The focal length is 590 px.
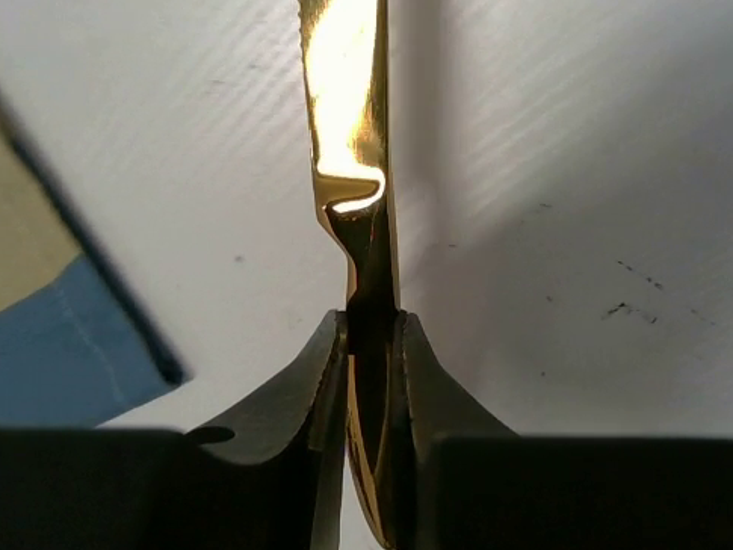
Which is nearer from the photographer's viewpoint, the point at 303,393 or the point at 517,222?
the point at 303,393

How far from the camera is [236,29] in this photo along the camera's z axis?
0.16 meters

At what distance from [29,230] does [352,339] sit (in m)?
0.13

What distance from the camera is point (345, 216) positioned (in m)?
0.13

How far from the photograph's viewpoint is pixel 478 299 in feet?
0.57

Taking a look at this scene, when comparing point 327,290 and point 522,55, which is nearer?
point 522,55

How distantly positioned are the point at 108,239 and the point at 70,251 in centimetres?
1.5

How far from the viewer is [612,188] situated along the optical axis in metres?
0.15

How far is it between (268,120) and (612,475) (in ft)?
0.50

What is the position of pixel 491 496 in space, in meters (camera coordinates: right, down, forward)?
(0.007, 0.012, 0.032)

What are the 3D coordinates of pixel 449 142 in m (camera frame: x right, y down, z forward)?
(0.022, -0.036, 0.157)

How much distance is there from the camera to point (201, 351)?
0.692 ft

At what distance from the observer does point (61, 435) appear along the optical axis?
35 mm

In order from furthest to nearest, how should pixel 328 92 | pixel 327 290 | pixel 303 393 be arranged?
pixel 327 290
pixel 328 92
pixel 303 393

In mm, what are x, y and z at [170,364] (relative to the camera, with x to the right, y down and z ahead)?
(-70, 32, 218)

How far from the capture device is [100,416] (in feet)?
0.78

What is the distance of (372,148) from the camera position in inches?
4.96

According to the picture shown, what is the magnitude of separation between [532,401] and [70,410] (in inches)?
6.99

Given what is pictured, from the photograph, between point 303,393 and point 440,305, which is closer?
point 303,393

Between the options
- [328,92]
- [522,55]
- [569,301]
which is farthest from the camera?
[569,301]

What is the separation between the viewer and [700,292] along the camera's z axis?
15.6 centimetres

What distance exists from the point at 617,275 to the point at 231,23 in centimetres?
12.6

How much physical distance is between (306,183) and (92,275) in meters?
0.09
